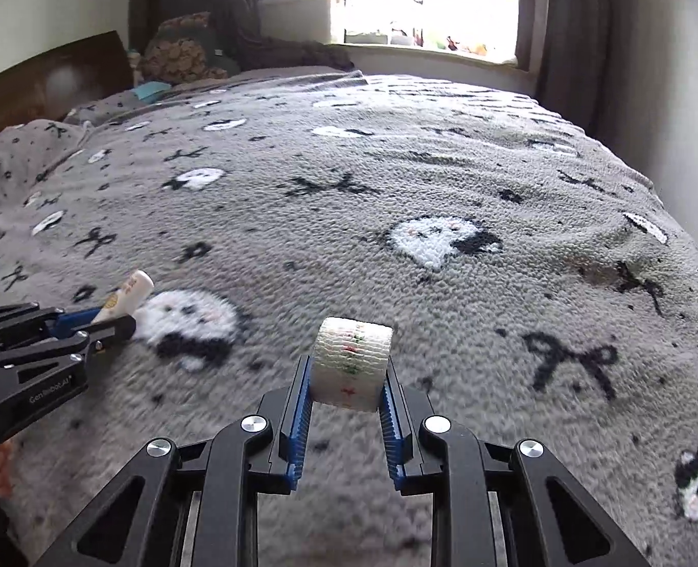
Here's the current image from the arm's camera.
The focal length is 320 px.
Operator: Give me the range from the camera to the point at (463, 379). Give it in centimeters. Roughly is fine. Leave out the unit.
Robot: 16
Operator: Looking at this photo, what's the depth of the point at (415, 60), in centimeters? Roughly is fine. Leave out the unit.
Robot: 123
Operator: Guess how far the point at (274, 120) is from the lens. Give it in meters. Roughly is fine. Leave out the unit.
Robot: 0.52
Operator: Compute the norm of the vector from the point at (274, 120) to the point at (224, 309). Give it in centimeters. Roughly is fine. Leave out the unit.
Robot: 46
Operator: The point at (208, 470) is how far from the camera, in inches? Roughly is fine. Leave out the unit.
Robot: 2
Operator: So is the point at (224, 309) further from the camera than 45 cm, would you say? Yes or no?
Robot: no
